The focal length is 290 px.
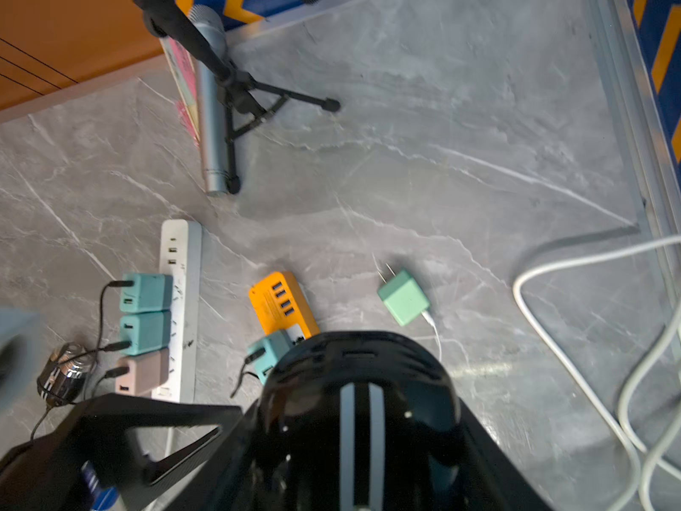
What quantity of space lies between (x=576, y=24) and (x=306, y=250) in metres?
0.396

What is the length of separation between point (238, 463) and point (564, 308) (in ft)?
1.119

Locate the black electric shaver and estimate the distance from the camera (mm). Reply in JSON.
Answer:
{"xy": [67, 373], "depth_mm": 399}

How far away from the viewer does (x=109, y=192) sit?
0.444m

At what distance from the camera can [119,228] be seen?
435 millimetres

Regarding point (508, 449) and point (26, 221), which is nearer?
point (508, 449)

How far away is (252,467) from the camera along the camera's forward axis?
0.081m

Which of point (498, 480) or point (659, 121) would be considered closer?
point (498, 480)

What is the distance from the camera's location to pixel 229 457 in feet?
0.240

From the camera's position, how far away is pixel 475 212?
0.319 metres

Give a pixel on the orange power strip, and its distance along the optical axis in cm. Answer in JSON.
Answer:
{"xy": [278, 304], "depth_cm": 33.6}

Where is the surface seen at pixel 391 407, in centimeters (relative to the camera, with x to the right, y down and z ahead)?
(1.2, 3.2, 6.4)

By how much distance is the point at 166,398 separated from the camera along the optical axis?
0.368 metres

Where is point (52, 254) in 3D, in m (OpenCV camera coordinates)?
(-0.434, -0.002, 0.462)

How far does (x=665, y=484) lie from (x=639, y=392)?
8.1cm

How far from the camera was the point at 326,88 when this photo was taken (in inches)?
14.65

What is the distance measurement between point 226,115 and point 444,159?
253 mm

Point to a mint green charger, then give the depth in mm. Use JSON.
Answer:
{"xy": [402, 297], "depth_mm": 307}

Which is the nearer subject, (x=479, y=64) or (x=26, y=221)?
(x=479, y=64)

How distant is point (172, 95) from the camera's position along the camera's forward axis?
0.429 meters
